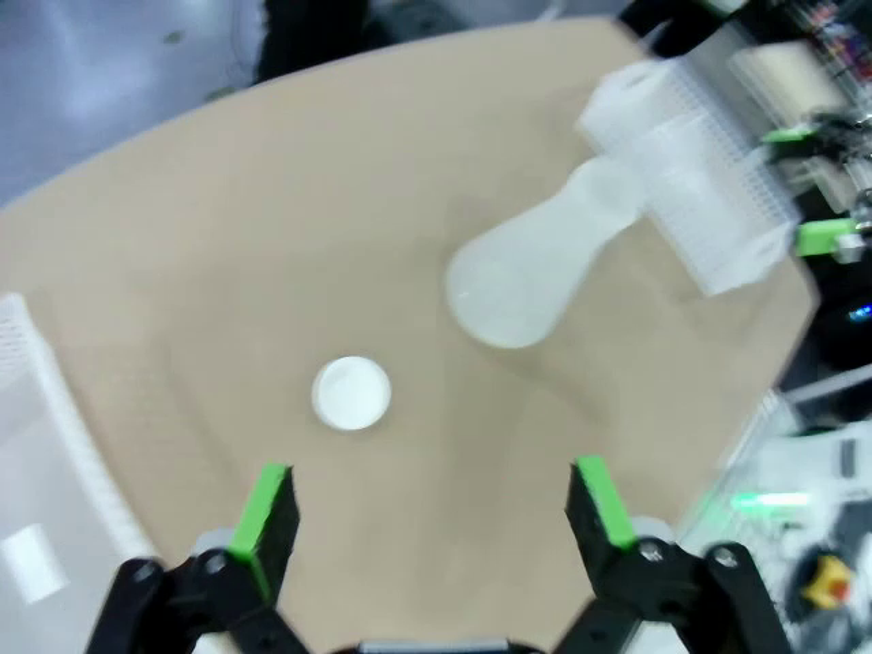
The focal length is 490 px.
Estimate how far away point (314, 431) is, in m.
0.34
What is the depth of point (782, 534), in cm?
58.7
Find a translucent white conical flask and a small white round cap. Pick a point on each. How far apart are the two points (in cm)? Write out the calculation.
Translucent white conical flask: at (525, 273), depth ≈ 38.7 cm
Small white round cap: at (352, 393), depth ≈ 35.6 cm
Gap across the image ≈ 16.1 cm
Depth gap = 38.7 - 35.6 = 3.1 cm
Distance = √(gap across the image² + depth gap²) = √(16.1² + 3.1²) = 16.4 cm
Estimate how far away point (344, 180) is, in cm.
41.9
